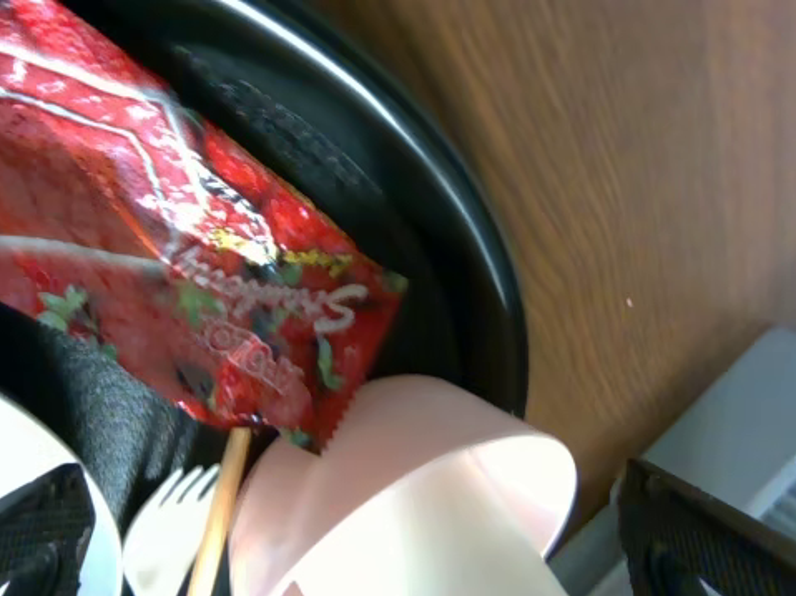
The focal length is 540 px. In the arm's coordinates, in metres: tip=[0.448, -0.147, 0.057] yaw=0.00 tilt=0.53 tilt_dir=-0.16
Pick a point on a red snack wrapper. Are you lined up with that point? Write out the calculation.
Red snack wrapper: pixel (125, 226)
Going straight down, the gripper lands at: (259, 358)
Error right in the image ≈ -0.023 m
Error up in the image ≈ 0.037 m
Image right, in the arm's axes = (cos(yaw), sin(yaw)) = (cos(0.00), sin(0.00)) = (1.000, 0.000)
Image up, in the arm's axes = (-sin(yaw), cos(yaw)) = (0.000, 1.000)
Move = error right × image right + error up × image up = -0.023 × (1.000, 0.000) + 0.037 × (0.000, 1.000) = (-0.023, 0.037) m
Target = tip + move = (0.448, -0.147) + (-0.023, 0.037) = (0.425, -0.110) m
Distance to move = √((-0.023)² + 0.037²) = 0.044 m
Lined up (within 0.02 m)? 0.044 ≥ 0.02, so no
